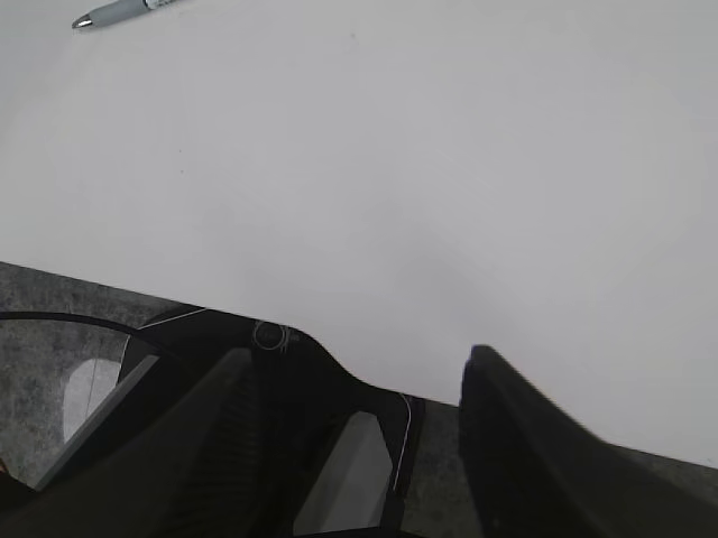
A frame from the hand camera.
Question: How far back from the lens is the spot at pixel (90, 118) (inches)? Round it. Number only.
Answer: 15

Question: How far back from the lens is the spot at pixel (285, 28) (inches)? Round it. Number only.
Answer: 14

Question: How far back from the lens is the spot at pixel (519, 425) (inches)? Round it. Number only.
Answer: 3

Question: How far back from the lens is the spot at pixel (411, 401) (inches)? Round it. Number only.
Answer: 39

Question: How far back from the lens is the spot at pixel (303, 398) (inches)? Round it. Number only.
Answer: 35

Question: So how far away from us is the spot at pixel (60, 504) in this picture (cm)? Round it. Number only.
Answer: 7

